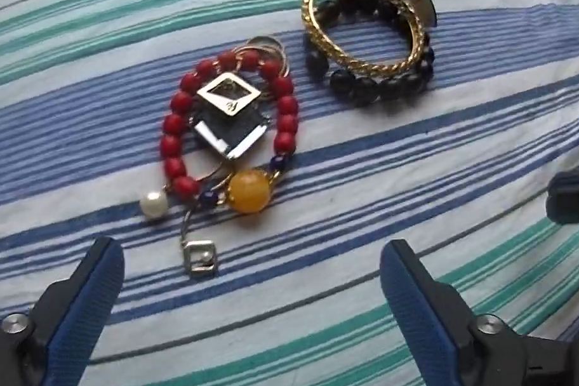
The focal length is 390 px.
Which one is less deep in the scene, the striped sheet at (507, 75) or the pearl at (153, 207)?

the pearl

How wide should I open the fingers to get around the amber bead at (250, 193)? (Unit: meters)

0.017 m

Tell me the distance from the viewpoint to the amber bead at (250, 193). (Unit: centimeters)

15.1 cm

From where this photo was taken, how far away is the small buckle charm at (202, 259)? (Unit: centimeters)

14.8 cm

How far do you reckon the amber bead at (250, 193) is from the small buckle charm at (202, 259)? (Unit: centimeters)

3.3 cm

